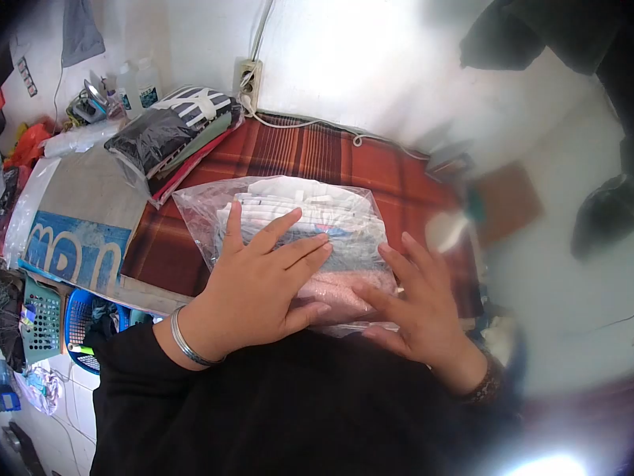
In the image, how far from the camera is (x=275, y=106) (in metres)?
0.726

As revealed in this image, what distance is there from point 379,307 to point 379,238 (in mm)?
88

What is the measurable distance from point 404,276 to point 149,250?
0.547m

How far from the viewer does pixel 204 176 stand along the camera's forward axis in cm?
58.3

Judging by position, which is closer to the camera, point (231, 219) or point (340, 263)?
point (231, 219)

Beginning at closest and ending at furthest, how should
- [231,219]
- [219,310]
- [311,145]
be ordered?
[219,310]
[231,219]
[311,145]

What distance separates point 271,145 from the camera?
685 mm

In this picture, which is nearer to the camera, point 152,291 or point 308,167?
point 152,291

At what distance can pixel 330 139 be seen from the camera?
0.747m

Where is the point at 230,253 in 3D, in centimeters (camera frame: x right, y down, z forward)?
(-8.2, 1.4, 22.3)

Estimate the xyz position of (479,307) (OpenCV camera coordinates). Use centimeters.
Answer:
(51.0, 21.4, 61.9)

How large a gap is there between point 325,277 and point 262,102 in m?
0.704

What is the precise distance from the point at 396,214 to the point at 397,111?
1.187 feet

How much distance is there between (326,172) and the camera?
2.265 ft

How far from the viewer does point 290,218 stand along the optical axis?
252 millimetres

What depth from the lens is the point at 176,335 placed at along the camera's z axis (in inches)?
7.49

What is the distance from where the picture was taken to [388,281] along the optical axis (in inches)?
10.43

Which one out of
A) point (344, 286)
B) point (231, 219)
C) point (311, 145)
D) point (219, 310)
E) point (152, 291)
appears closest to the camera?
point (219, 310)

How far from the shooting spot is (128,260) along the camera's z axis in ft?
1.545

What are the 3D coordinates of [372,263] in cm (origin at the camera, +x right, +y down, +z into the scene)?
(6.3, 2.9, 27.2)

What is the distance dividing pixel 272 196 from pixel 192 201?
11.6 cm

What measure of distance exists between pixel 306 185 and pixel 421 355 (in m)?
0.259
